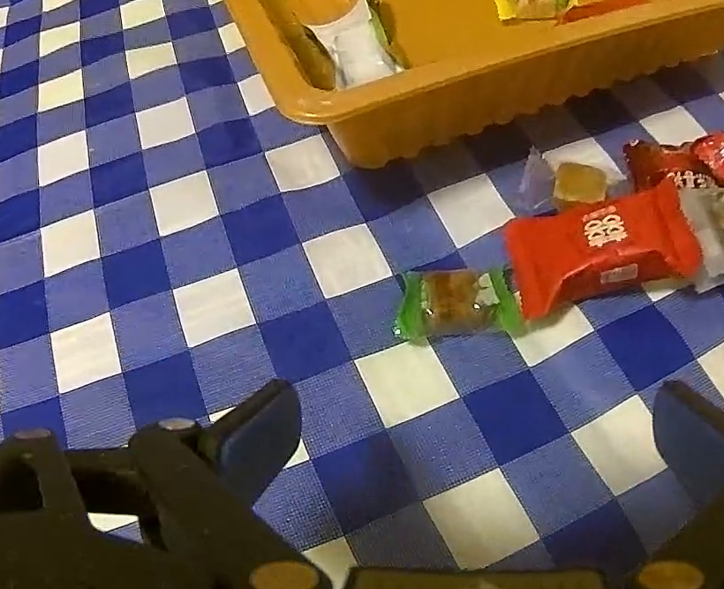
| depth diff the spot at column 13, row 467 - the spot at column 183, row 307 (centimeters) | -16.3 |
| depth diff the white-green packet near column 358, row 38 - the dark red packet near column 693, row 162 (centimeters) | 4.3 |
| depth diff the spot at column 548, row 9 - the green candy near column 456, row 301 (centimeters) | 8.7 |
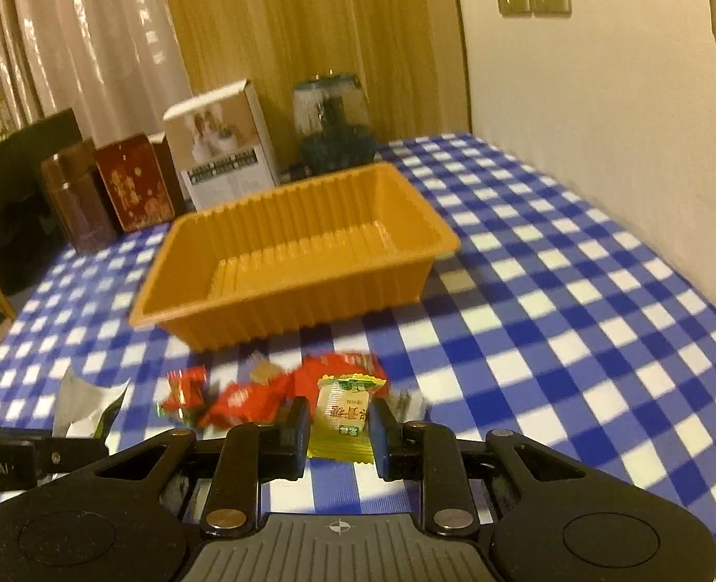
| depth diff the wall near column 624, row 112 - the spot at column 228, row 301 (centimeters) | 4.8 |
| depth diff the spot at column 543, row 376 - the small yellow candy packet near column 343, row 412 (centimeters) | 11.5 |
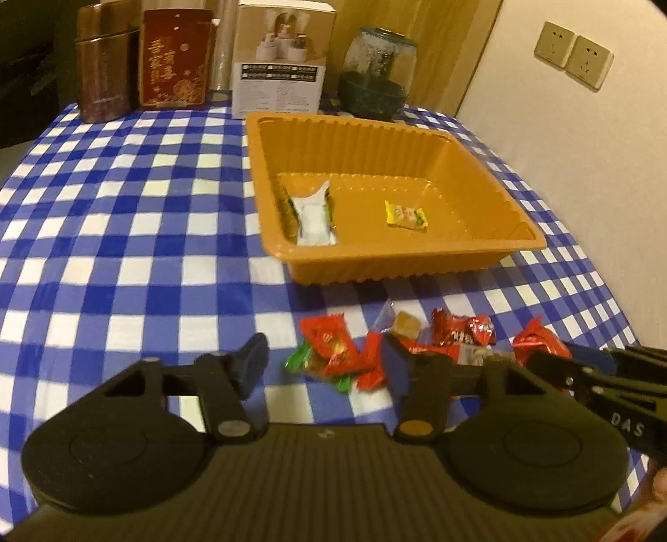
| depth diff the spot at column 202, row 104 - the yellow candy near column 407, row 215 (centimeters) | 10.1 |
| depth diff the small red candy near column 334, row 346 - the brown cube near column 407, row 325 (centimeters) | -4.0 |
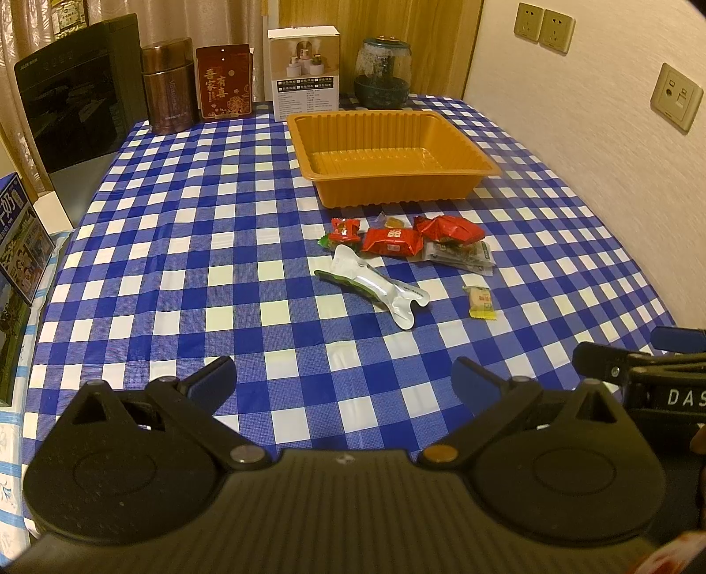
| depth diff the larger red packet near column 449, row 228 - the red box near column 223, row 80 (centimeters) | -19.8 |
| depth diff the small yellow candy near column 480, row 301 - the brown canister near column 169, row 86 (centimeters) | -16.8 |
